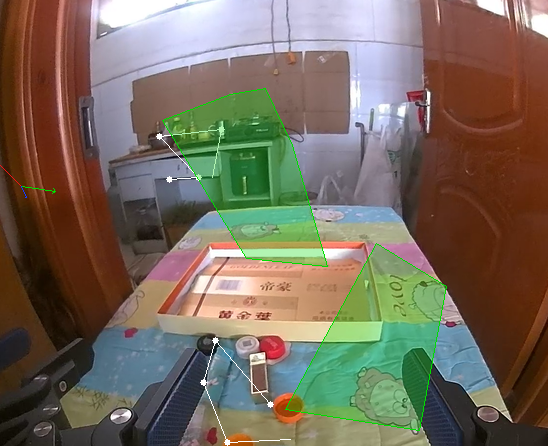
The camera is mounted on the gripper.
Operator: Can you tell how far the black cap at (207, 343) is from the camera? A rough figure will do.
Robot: About 357 millimetres.
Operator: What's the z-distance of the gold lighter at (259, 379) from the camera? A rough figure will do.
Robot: About 287 millimetres.
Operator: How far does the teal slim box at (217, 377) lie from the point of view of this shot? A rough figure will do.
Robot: About 303 millimetres.
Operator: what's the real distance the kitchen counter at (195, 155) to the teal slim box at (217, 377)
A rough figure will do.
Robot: About 1773 millimetres.
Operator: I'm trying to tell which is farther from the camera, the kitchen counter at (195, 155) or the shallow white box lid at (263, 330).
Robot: The kitchen counter.
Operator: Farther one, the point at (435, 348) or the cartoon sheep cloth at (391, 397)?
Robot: The point at (435, 348).
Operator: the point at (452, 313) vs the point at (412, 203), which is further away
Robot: The point at (412, 203).
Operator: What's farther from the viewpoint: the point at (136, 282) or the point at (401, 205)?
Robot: The point at (401, 205).
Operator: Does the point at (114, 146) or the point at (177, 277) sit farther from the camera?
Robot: The point at (114, 146).
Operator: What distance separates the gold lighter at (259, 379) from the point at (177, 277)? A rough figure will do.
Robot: About 308 millimetres.
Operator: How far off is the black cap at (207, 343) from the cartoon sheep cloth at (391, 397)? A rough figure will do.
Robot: About 230 millimetres.
